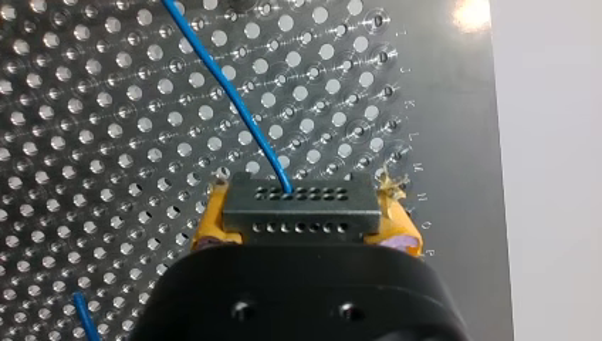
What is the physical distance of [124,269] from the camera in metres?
0.31

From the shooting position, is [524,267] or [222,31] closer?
[222,31]

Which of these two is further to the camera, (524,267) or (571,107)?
(524,267)

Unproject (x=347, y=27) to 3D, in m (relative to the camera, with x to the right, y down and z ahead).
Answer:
(0.028, -0.098, 0.271)

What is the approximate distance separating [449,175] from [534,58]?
94 mm

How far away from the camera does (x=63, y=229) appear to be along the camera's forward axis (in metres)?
0.30

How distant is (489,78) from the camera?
0.910ft

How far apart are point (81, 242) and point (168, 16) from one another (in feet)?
0.55

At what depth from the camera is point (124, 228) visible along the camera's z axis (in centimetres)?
30.2

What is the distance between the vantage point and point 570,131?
30.0cm

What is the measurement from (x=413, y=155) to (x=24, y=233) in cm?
27.6

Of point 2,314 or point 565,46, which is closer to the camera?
point 565,46

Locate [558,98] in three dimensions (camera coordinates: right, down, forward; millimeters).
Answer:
(174, -57, 293)

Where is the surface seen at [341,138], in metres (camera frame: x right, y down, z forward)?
(0.027, -0.030, 0.294)

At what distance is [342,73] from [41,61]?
18.8 cm

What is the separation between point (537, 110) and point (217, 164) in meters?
0.22

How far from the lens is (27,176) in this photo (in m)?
0.29

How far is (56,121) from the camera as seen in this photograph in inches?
10.88

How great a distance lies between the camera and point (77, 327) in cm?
32.4

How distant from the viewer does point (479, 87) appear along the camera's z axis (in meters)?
0.28

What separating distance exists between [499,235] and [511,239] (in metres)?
0.02
